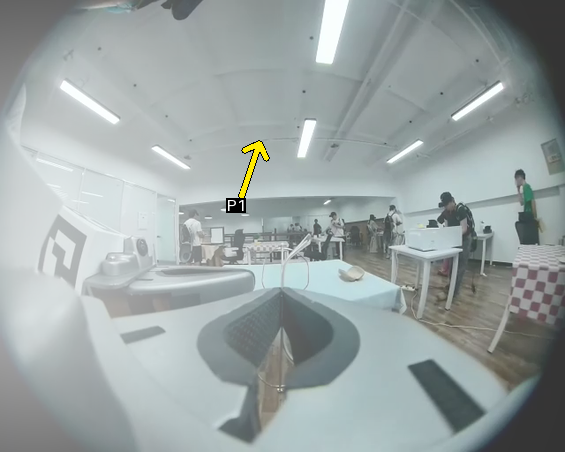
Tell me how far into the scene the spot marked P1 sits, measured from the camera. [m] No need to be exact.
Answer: 3.4
